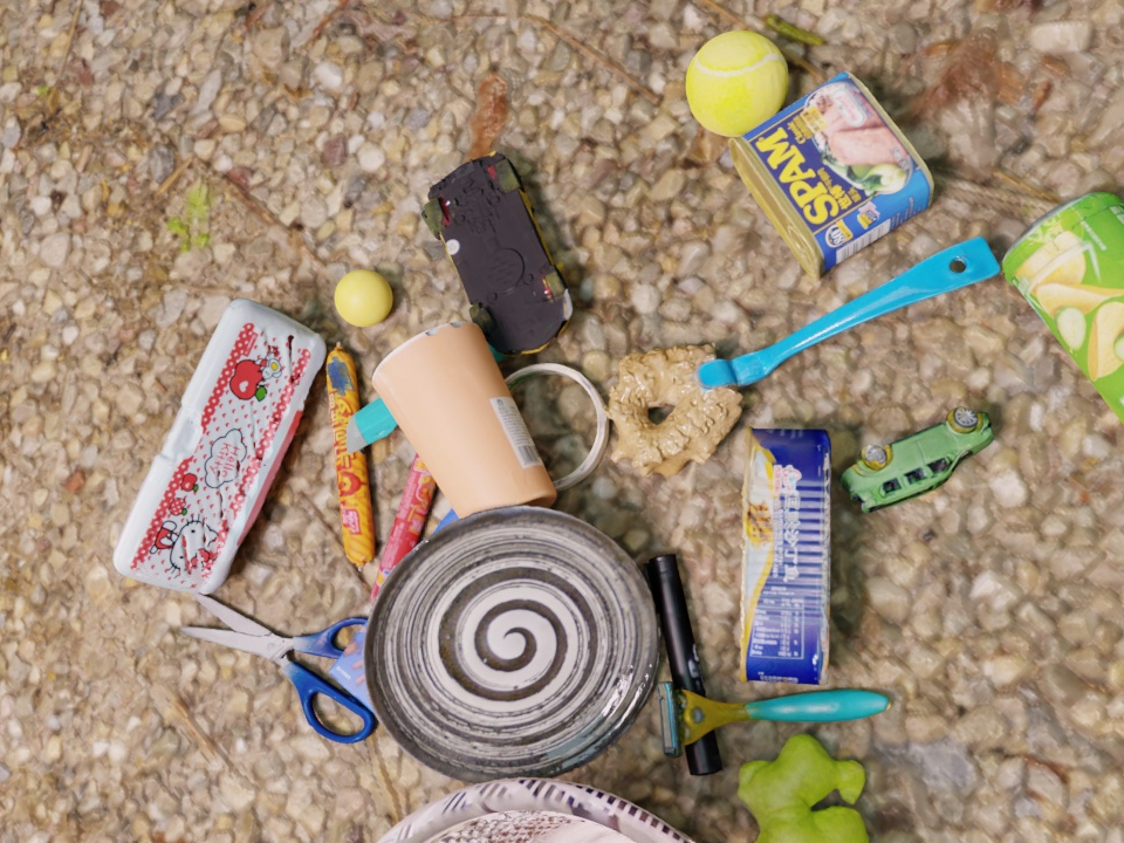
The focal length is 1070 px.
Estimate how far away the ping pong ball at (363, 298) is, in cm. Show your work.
Edges: (333, 298), (393, 298)
Physical size ≈ 4.3 cm
Size in the image = 393 - 333 = 60 px
Depth = focal length × physical size / size in the image = 1070 × 4.3 / 60 = 76.7 cm
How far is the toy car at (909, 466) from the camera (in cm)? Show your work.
Edges: (846, 490), (992, 427)
Physical size ≈ 9.2 cm
Size in the image = √((992 - 846)² + (490 - 427)²) = 159 px
Depth = focal length × physical size / size in the image = 1070 × 9.2 / 159 = 61.9 cm
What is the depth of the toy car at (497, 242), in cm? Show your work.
Edges: (457, 167), (542, 349)
Physical size ≈ 13.5 cm
Size in the image = √((542 - 457)² + (349 - 167)²) = 201 px
Depth = focal length × physical size / size in the image = 1070 × 13.5 / 201 = 71.9 cm
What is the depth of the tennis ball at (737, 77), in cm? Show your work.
Edges: (738, 29), (738, 136)
Physical size ≈ 6.9 cm
Size in the image = 136 - 29 = 107 px
Depth = focal length × physical size / size in the image = 1070 × 6.9 / 107 = 69.0 cm
